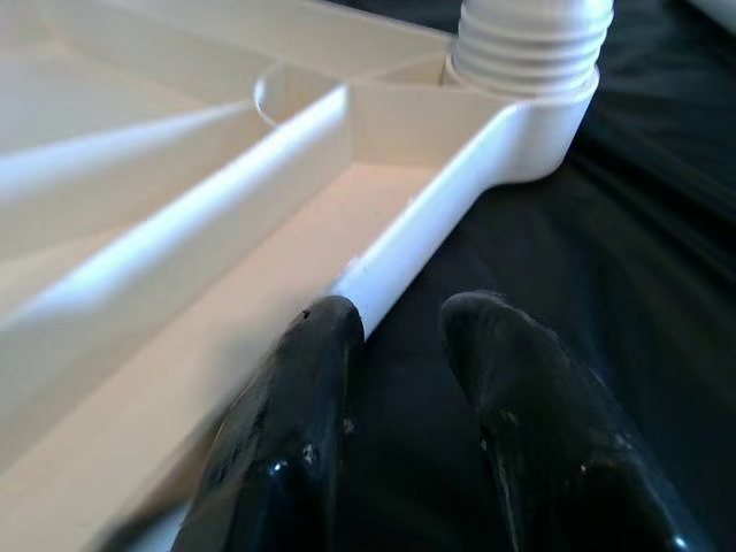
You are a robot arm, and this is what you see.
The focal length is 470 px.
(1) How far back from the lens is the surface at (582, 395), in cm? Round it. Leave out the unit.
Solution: 6
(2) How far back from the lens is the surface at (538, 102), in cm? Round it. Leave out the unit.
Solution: 16
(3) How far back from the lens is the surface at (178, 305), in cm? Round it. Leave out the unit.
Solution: 14
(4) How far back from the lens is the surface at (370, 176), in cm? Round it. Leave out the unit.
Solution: 19
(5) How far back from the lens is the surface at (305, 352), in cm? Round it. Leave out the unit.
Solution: 7
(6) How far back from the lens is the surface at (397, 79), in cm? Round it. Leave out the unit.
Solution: 19
